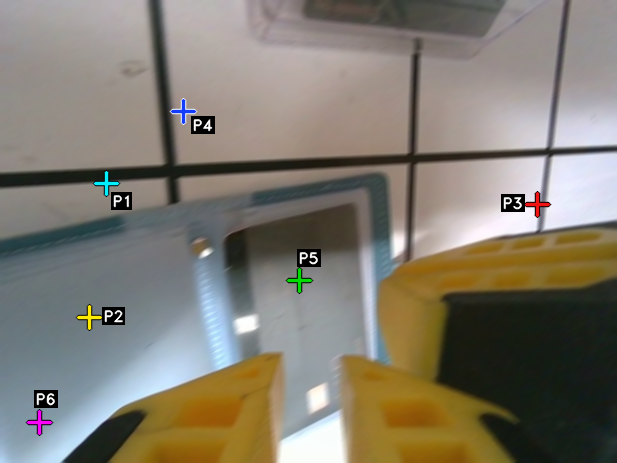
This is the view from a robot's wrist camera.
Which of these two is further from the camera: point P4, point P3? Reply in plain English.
Seen from the camera, of point P4 and point P3 the further one is point P3.
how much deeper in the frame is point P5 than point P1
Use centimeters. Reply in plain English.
Measured from the camera, point P5 sits behind point P1 by 3.0 cm.
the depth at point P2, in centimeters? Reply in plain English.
Point P2 lies at roughly 11.6 cm from the camera.
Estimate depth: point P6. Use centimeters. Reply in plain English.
Point P6 is at a depth of 11.5 cm.
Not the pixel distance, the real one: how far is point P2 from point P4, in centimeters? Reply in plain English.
The segment joining point P2 and point P4 has a length of 7.0 cm.
